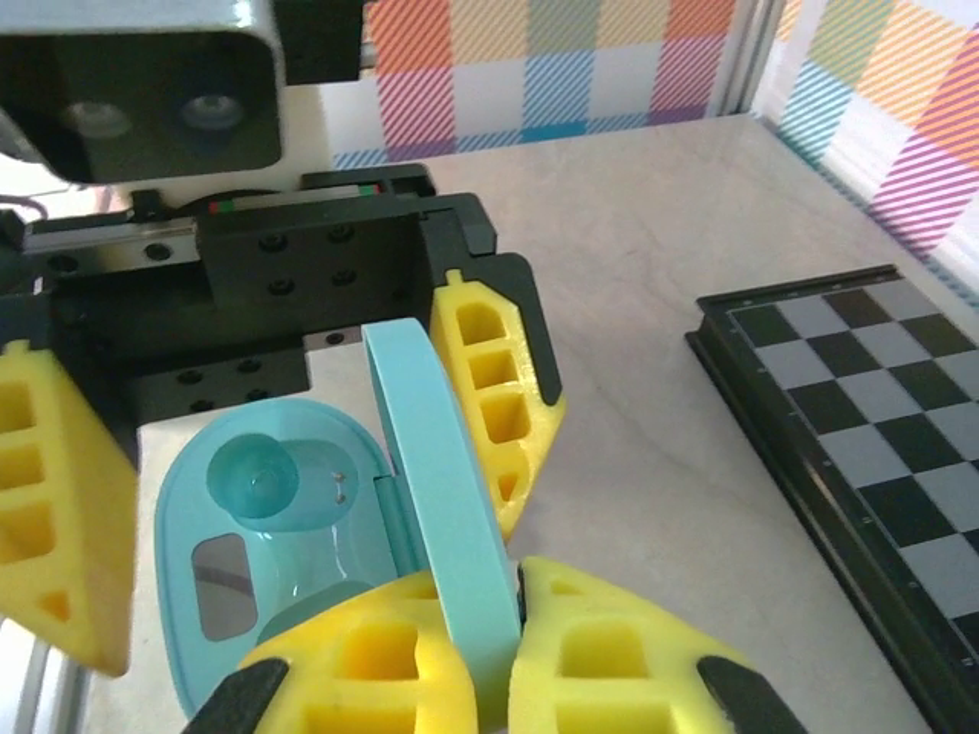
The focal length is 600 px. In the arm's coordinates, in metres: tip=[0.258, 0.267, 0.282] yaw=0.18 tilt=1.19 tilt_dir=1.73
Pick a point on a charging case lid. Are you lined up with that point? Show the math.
Charging case lid: at (438, 473)
Where the gripper would land, going straight down: (491, 595)
Offset right in the image ≈ -0.007 m
Offset up in the image ≈ 0.002 m
Image right, in the arm's axes = (cos(yaw), sin(yaw)) = (cos(0.18), sin(0.18)) = (0.984, 0.179)
Image up, in the arm's axes = (-sin(yaw), cos(yaw)) = (-0.179, 0.984)
Move = offset right · image right + offset up · image up = -0.007 · (0.984, 0.179) + 0.002 · (-0.179, 0.984) = (-0.007, 0.001) m
Goal = tip + move = (0.258, 0.267) + (-0.007, 0.001) = (0.251, 0.268) m
Distance to move = √((-0.007)² + 0.001²) = 0.007 m
Lined up (within 0.02 m)? 0.007 < 0.02, so yes
